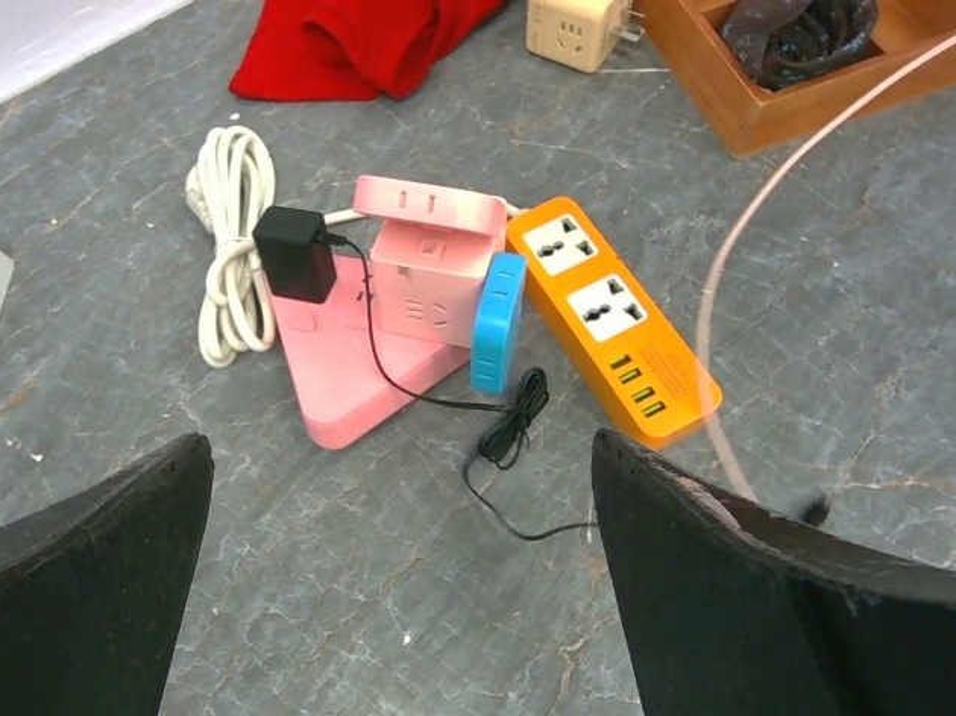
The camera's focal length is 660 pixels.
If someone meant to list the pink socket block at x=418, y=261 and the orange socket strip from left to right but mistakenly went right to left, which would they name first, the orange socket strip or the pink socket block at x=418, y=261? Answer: the orange socket strip
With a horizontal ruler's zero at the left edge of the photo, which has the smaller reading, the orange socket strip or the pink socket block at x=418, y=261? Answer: the pink socket block
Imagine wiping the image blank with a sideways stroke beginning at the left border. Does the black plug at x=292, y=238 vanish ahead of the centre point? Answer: yes
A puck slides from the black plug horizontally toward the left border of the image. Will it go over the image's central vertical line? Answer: no
